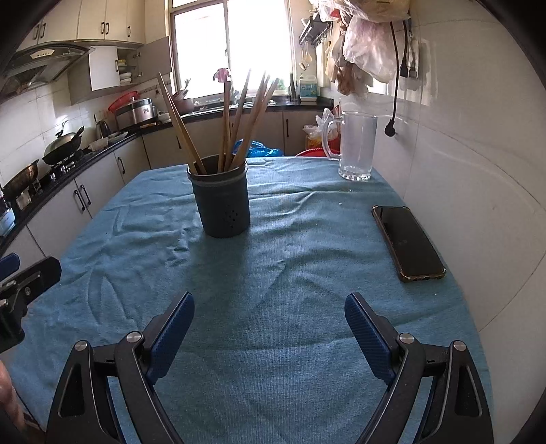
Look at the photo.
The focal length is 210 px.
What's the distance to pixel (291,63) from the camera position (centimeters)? Depth: 138.7 centimeters.
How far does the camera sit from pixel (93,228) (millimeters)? 346 millimeters.
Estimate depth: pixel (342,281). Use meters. Maybe 0.231 meters.
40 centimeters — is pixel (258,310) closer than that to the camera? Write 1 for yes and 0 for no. 1
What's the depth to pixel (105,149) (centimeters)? The depth is 92.0 centimeters.
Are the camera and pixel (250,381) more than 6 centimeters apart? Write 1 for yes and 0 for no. 1
